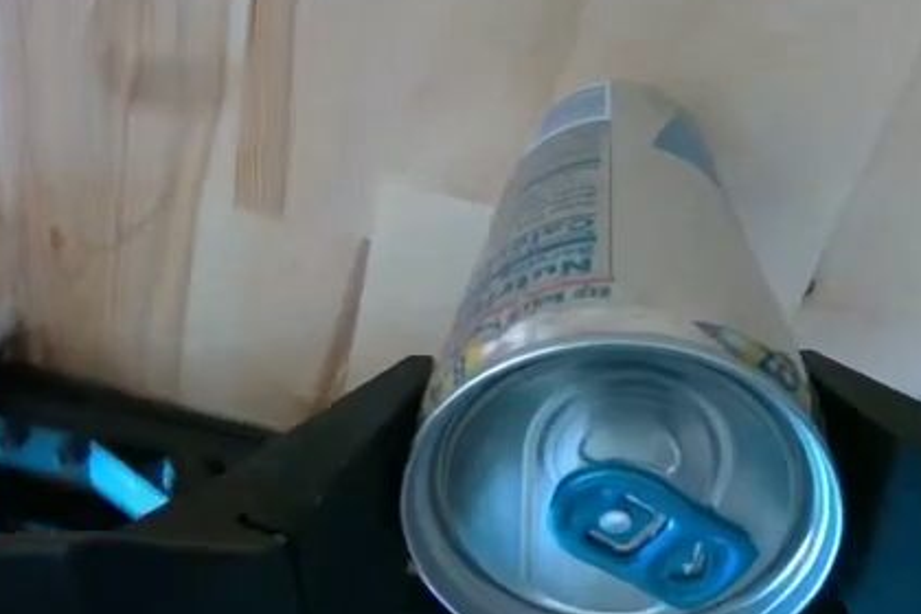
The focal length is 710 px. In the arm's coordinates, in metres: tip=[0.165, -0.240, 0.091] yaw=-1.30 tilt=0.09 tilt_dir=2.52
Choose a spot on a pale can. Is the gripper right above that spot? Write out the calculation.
Pale can: at (612, 413)
Where the gripper would land: (612, 388)
Error right in the image ≈ -0.001 m
Error up in the image ≈ 0.014 m (measured in the arm's xy plane; from this camera angle, the point appears below the landing spot)
Image right, in the arm's axes = (cos(yaw), sin(yaw)) = (cos(-1.30), sin(-1.30)) = (0.267, -0.964)
Image up, in the arm's axes = (-sin(yaw), cos(yaw)) = (0.964, 0.267)
Move = error right * image right + error up * image up = -0.001 * (0.267, -0.964) + 0.014 * (0.964, 0.267) = (0.013, 0.005) m
Target = tip + move = (0.165, -0.240) + (0.013, 0.005) = (0.178, -0.235) m
Length of the move = sqrt(0.013^2 + 0.005^2) = 0.014 m
Lined up (within 0.02 m)? 0.014 < 0.02, so yes
